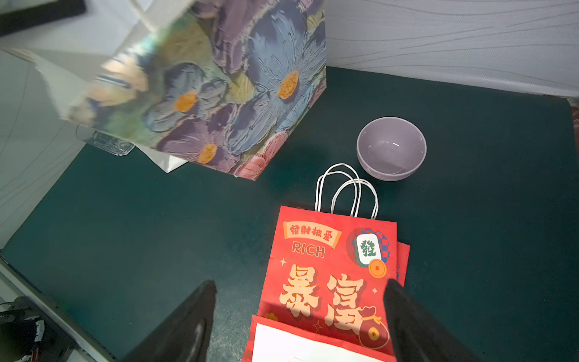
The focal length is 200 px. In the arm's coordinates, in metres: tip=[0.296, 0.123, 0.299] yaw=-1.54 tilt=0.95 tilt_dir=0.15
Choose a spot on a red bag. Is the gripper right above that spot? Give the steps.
Red bag: pixel (329, 275)
Spot straight below the gripper: (325, 291)
Error right in the picture: about 0.008 m
Error up in the picture: about 0.023 m
Picture right, in the arm's axes = (cos(yaw), sin(yaw)) = (cos(-1.54), sin(-1.54)) = (0.031, -1.000)
Picture up, in the arm's axes = (-sin(yaw), cos(yaw)) = (1.000, 0.031)
Move = error right * picture right + error up * picture up = 0.008 * (0.031, -1.000) + 0.023 * (1.000, 0.031) = (0.023, -0.007) m
Target = tip + move = (0.296, 0.123) + (0.023, -0.007) = (0.319, 0.116) m
Length of the move = sqrt(0.023^2 + (-0.007)^2) = 0.024 m
Lined up (within 0.02 m)? 0.024 >= 0.02, so no
